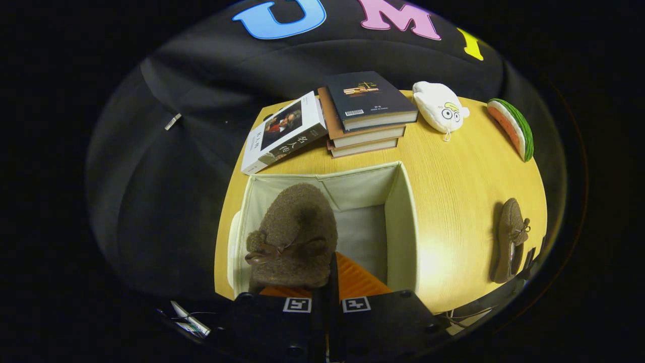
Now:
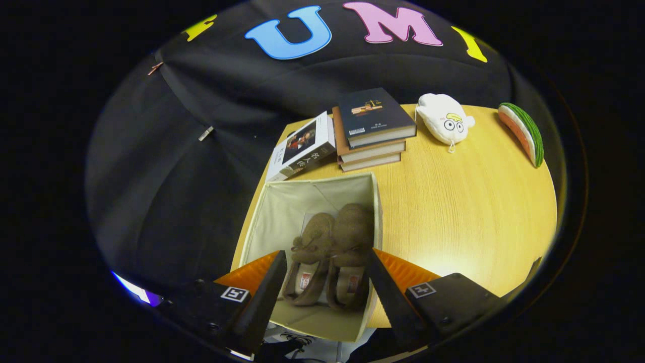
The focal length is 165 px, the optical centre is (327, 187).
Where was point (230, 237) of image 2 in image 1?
[206, 235]
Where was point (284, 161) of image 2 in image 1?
[263, 147]
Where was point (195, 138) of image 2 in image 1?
[162, 128]
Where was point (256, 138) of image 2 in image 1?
[228, 123]
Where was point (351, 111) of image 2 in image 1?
[344, 91]
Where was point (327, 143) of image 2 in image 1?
[318, 125]
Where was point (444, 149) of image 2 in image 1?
[439, 138]
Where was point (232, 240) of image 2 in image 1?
[209, 238]
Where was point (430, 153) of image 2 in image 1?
[426, 140]
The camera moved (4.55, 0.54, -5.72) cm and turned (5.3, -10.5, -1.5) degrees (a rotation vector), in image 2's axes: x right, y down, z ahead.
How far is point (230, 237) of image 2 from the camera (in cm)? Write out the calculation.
Same point in image 1: (206, 235)
Lens distortion: too large to triangulate
Estimated depth ≈ 73.3 cm
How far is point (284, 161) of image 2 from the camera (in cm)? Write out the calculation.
Same point in image 1: (263, 147)
Lens distortion: too large to triangulate
Estimated depth ≈ 48.5 cm
